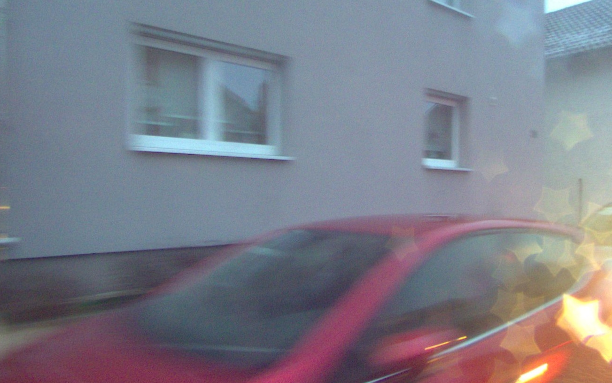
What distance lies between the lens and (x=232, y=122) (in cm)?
625

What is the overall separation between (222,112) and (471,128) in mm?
4723

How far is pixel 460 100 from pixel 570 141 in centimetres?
760

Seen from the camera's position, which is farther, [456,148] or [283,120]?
[456,148]

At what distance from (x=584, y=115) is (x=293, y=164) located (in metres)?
11.5

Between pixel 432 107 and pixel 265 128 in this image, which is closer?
pixel 265 128

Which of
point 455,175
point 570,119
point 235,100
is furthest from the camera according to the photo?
point 570,119

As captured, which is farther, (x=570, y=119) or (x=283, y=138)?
(x=570, y=119)

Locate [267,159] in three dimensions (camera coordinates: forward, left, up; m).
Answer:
(6.05, 0.49, 0.39)

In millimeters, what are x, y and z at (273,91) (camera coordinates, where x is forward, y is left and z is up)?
(6370, 432, 1281)

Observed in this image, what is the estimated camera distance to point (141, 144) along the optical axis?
18.0ft

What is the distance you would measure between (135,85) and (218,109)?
981mm

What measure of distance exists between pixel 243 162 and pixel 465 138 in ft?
15.1

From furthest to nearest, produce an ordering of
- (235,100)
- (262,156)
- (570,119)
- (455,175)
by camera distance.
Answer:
(570,119)
(455,175)
(235,100)
(262,156)

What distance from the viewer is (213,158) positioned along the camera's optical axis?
223 inches

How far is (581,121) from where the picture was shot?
13677 millimetres

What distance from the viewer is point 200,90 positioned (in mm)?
5905

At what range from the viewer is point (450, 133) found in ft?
28.8

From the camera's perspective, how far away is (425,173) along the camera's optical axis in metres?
7.71

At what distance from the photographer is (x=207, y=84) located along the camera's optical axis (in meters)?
5.90

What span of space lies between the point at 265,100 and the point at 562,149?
12.0 m

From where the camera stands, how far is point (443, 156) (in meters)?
8.46

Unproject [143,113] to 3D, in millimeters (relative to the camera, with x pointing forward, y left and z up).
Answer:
(5432, 1809, 830)
